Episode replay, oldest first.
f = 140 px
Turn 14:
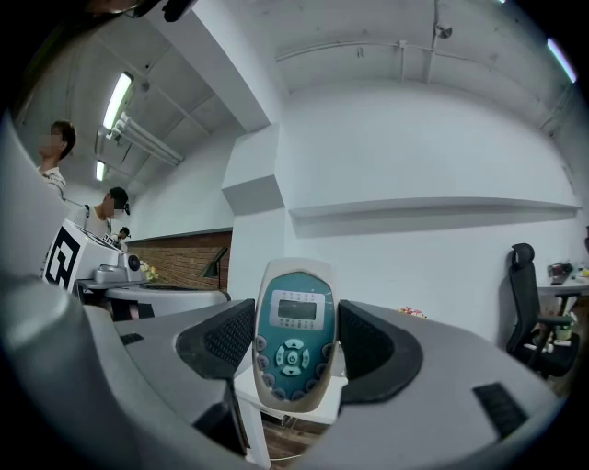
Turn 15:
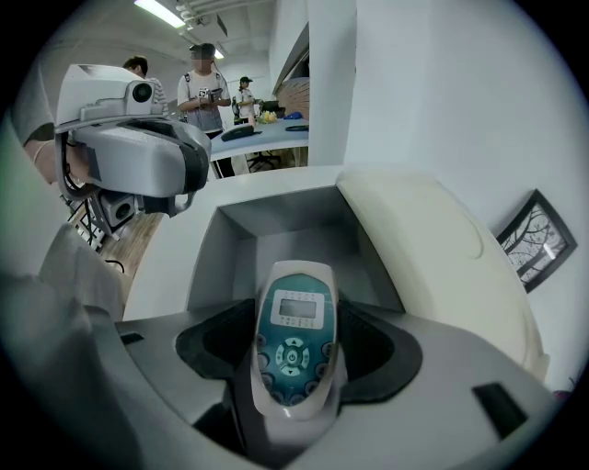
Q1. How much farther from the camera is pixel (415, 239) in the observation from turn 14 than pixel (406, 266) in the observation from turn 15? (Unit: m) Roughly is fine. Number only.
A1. 0.64

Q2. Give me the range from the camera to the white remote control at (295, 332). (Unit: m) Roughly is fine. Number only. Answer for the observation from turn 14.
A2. 0.08

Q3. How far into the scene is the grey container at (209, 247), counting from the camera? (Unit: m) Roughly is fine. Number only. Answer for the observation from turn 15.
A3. 0.11

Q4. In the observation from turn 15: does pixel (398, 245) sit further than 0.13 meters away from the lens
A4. no

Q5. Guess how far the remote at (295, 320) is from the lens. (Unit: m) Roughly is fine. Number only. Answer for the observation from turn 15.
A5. 0.08

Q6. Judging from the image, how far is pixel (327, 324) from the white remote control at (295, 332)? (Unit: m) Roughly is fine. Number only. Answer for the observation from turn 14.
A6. 0.02

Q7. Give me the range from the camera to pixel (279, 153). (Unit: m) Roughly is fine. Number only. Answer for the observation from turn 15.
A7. 2.22

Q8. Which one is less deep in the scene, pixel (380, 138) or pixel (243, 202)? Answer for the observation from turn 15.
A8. pixel (243, 202)

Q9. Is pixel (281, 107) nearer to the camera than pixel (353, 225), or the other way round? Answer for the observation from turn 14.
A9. pixel (353, 225)

